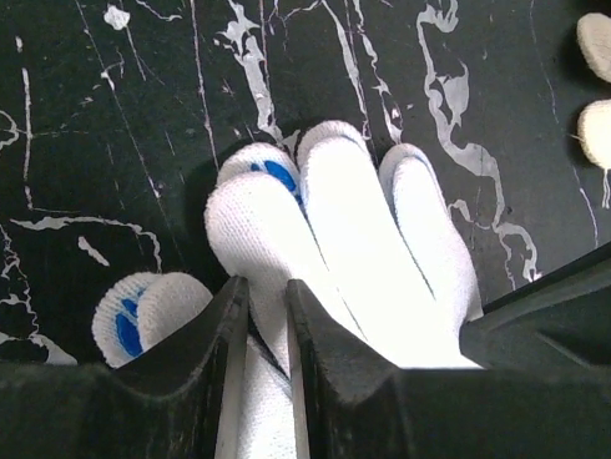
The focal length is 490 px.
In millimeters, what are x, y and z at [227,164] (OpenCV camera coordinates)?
(-23, -19, 145)

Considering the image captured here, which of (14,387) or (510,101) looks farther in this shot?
(510,101)

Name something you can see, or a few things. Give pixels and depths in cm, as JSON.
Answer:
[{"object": "blue-dotted glove", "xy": [359, 237], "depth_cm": 15.2}]

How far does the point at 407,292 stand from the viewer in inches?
6.36

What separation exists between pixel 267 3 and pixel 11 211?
0.318 feet

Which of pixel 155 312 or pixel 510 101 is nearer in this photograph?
pixel 155 312

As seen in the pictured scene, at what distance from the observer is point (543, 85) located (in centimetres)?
21.2

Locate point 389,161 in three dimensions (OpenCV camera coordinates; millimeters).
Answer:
(29, -23, 171)

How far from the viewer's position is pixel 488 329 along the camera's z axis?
0.170 m

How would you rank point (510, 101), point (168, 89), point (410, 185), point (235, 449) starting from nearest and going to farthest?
point (235, 449) → point (168, 89) → point (410, 185) → point (510, 101)

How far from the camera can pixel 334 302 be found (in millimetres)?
152

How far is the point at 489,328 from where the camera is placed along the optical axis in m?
0.169

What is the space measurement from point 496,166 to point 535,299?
6.8 cm

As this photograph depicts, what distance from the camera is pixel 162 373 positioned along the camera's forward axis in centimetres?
7.5

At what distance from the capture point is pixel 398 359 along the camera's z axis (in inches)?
6.41

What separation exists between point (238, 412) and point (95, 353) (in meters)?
0.046

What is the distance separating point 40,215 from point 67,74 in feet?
0.126

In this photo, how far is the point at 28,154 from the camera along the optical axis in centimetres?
12.2
